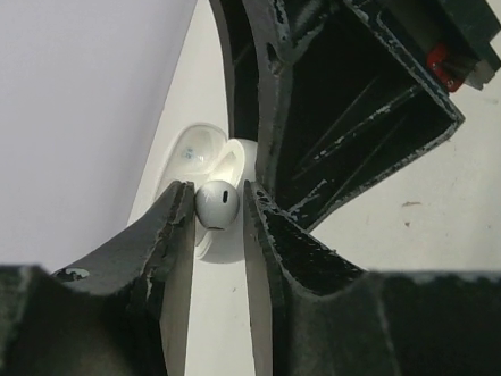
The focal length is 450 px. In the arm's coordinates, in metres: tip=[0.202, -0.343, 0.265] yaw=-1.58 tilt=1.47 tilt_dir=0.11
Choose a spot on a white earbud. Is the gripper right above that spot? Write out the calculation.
White earbud: pixel (216, 198)
Where the gripper would land: (218, 191)
Gap right in the picture ≈ 0.001 m
Gap up in the picture ≈ -0.003 m
Picture right, in the arm's axes = (cos(yaw), sin(yaw)) = (cos(-1.58), sin(-1.58)) = (-0.009, -1.000)
Picture up, in the arm's axes = (-sin(yaw), cos(yaw)) = (1.000, -0.009)
Move = gap right · picture right + gap up · picture up = 0.001 · (-0.009, -1.000) + (-0.003) · (1.000, -0.009) = (-0.003, -0.001) m
New position = tip + move = (0.202, -0.343) + (-0.003, -0.001) = (0.199, -0.344) m
Distance to move = √((-0.003)² + (-0.001)²) = 0.003 m
Lined up (within 0.02 m)? 0.003 < 0.02, so yes
